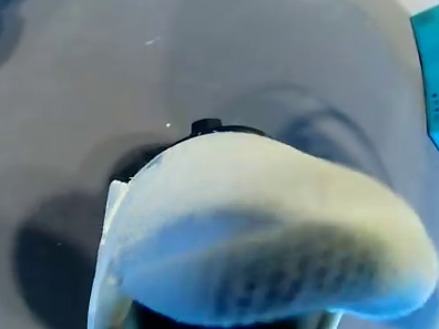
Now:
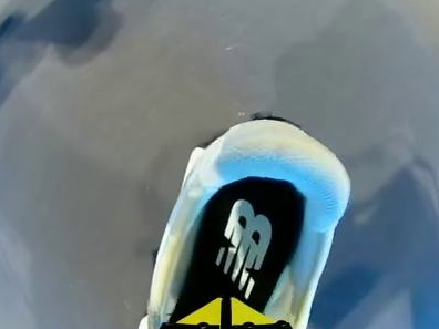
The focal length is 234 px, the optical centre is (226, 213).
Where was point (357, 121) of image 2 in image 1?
[307, 117]
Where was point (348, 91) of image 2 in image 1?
[294, 83]
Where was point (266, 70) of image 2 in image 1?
[195, 64]
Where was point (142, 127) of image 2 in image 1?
[44, 155]
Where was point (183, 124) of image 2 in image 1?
[92, 144]
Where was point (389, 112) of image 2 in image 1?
[341, 104]
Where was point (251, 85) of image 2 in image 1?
[176, 85]
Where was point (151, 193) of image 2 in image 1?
[64, 240]
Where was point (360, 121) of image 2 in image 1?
[311, 117]
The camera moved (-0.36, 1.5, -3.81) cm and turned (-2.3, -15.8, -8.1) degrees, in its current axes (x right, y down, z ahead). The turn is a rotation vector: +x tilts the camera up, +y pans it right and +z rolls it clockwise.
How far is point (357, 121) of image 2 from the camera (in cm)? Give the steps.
Match in image 1: (307, 117)
Lens distortion: too large to triangulate
Depth by eye ≈ 16.8 cm
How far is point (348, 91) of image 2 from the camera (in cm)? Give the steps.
Match in image 1: (294, 83)
Lens distortion: too large to triangulate
Depth by eye ≈ 16.4 cm
